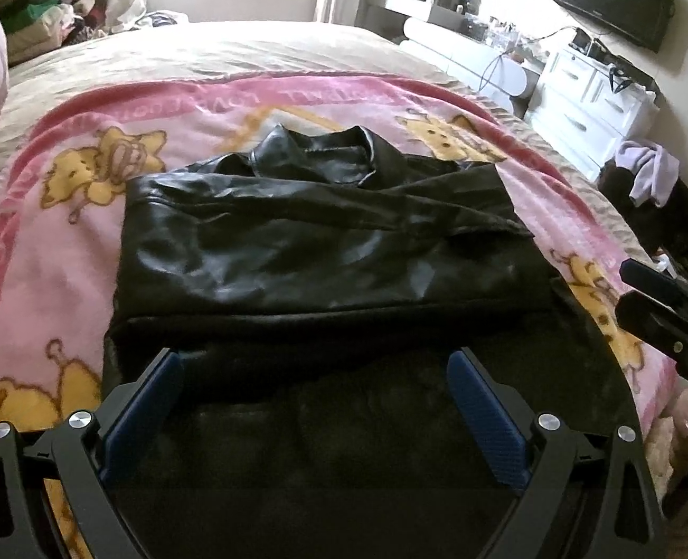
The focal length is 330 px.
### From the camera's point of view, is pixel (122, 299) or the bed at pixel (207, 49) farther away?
The bed at pixel (207, 49) is farther.

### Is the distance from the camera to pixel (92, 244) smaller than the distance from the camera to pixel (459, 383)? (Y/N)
N

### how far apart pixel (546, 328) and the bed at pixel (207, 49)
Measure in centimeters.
Estimated: 104.7 cm.

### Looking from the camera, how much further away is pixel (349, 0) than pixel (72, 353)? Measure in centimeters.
Depth difference is 172.7 cm.

